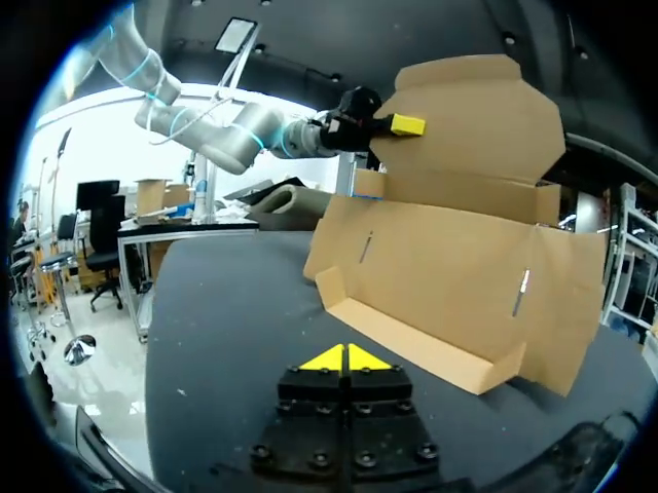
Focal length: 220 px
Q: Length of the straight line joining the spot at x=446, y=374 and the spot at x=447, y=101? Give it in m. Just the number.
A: 0.303
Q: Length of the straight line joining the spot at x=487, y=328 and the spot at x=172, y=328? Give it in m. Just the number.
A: 0.303
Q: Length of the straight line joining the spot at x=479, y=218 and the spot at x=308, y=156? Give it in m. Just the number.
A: 0.355
